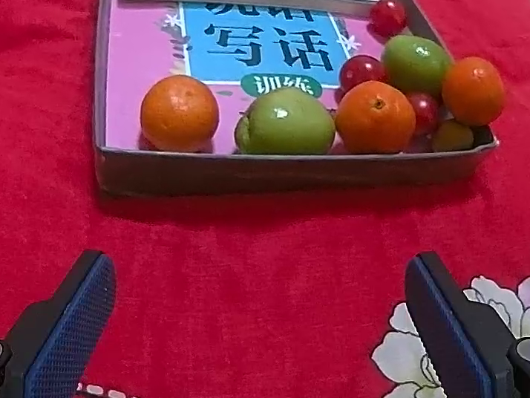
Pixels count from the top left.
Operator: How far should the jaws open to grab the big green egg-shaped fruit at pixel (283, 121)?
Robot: 4.5 cm
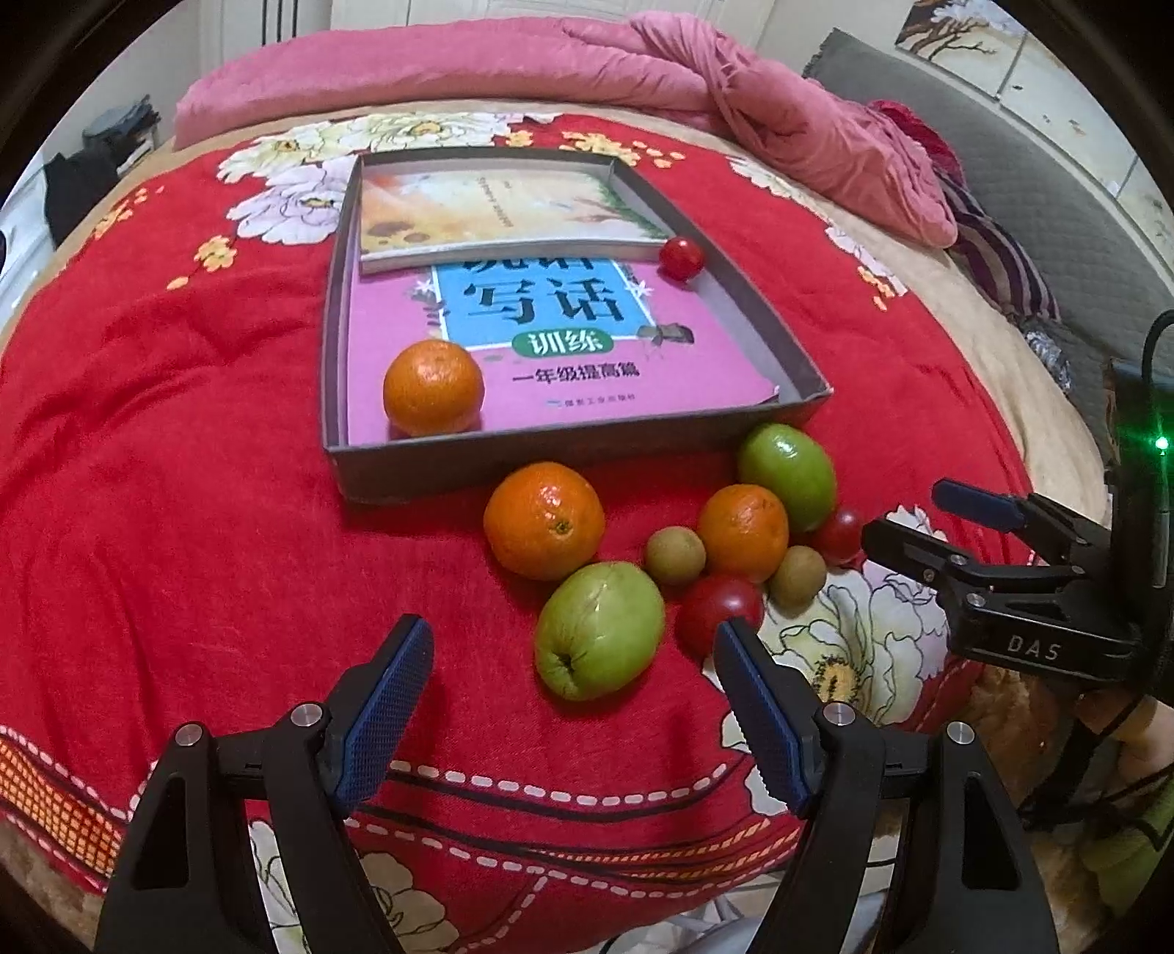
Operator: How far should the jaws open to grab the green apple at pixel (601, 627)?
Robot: 4.8 cm
